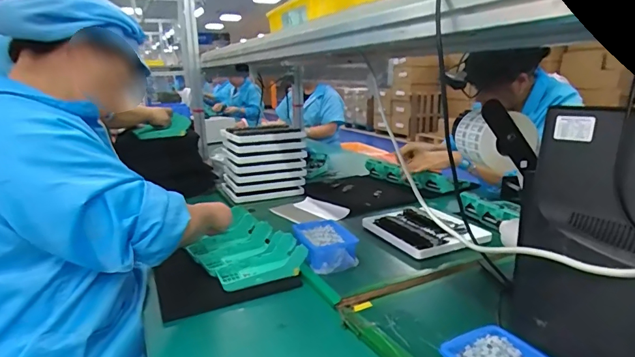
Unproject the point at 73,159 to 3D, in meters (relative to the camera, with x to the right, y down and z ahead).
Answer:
(-0.357, -0.027, 0.614)

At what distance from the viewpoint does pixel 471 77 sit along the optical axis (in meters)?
1.315

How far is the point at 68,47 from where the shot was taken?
0.683 meters

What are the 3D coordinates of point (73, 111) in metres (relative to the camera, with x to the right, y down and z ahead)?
(-0.403, -0.112, 0.695)

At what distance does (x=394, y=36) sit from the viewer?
1.856ft

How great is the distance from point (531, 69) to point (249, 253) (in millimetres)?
988

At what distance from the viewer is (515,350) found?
510 millimetres

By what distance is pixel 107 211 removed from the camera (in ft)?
2.042

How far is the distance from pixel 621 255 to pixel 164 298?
2.830 feet

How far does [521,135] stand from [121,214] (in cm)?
61.4

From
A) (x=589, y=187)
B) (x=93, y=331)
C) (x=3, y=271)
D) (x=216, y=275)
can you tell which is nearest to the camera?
(x=589, y=187)

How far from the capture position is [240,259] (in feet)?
2.833

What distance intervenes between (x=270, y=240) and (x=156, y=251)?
275 mm

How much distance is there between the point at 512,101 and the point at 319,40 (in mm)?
846

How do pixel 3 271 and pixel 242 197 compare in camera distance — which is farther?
pixel 242 197

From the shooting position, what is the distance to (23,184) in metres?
0.595

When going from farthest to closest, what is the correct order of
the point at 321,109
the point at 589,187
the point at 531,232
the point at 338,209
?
1. the point at 321,109
2. the point at 338,209
3. the point at 531,232
4. the point at 589,187

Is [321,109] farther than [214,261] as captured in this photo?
Yes

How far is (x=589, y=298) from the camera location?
17.01 inches

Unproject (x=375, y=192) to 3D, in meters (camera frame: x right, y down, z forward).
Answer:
(0.173, 0.042, 1.261)

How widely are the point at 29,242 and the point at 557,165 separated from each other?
0.700 m

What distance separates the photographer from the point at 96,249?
0.637 m
